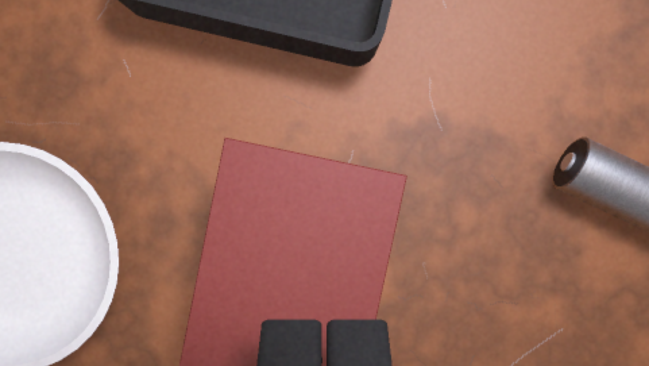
The distance from the camera to the bowl at pixel (3, 257) is nineteen centimetres.
The block at pixel (278, 268) is at a depth of fourteen centimetres.
The spot at (289, 176) is at a depth of fourteen centimetres.
The spot at (517, 265) appears at a camera distance of twenty centimetres.
The segment joining the spot at (408, 282) and the spot at (282, 93) has a length of nine centimetres.
The depth of the spot at (570, 227) is twenty centimetres.
The distance from the camera to the spot at (157, 264) is twenty centimetres.
